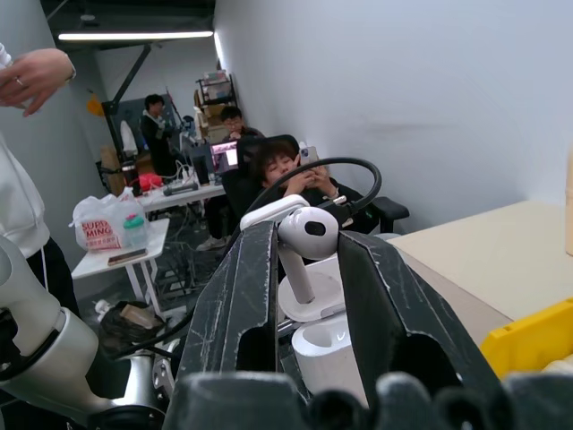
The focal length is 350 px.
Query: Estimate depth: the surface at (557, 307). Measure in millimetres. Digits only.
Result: 344
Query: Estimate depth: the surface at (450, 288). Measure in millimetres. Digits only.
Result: 555
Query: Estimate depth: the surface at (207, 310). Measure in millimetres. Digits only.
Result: 63
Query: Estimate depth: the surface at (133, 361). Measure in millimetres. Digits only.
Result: 334
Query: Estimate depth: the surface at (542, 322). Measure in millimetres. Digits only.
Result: 334
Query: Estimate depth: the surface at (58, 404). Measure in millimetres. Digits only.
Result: 274
